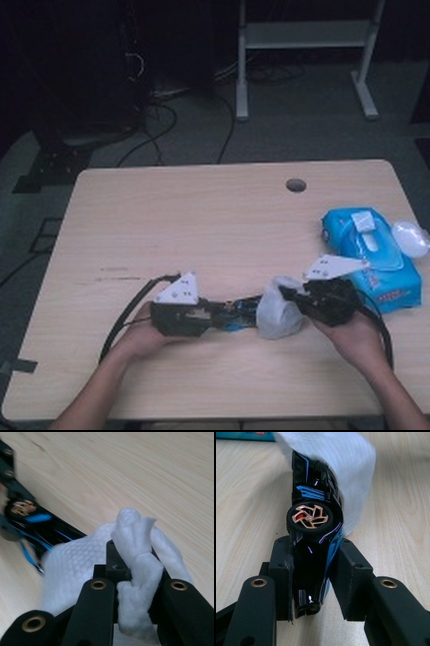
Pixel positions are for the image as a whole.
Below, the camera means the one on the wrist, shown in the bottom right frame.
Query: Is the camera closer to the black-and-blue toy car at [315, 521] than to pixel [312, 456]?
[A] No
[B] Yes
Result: [B]
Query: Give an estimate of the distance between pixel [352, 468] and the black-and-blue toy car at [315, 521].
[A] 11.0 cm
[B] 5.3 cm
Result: [B]
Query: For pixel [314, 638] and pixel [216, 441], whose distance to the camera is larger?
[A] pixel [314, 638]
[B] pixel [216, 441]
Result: [B]
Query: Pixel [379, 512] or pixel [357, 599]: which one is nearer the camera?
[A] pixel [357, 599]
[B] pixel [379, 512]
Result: [A]
